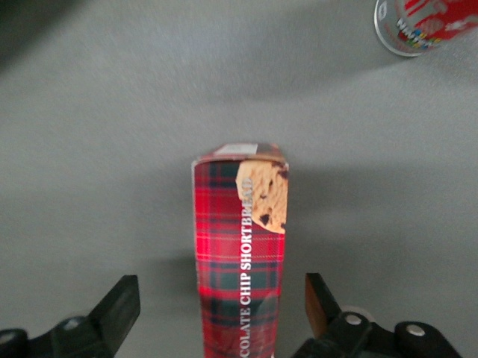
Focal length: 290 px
In the wrist image, what vertical offset does the box located at column 240, row 253 have from the end effector's pointing axis in centimeters? -> Target offset 2 centimeters up.
Is the box located at column 240, row 253 located at the right of the gripper, in this picture? Yes or no? -> Yes.
Give me the depth of the box located at column 240, row 253. Measure in centimeters. -> 14 centimeters or so.
